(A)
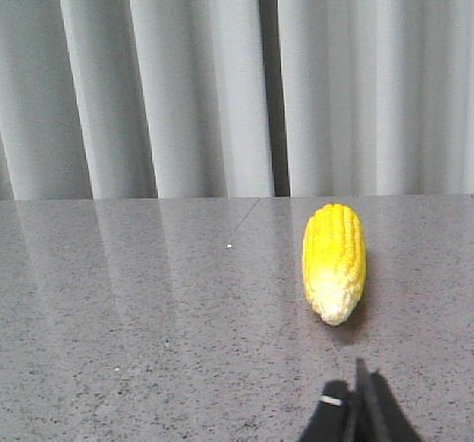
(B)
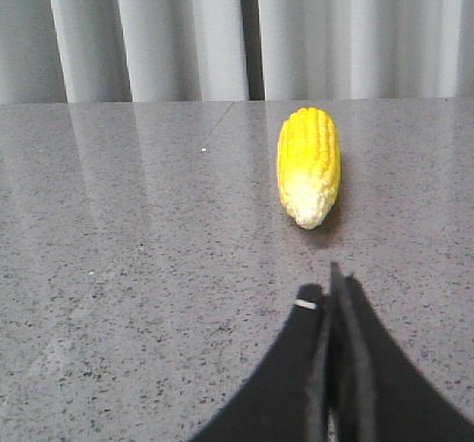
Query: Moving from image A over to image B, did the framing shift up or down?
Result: down
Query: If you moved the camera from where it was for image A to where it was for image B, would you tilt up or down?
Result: down
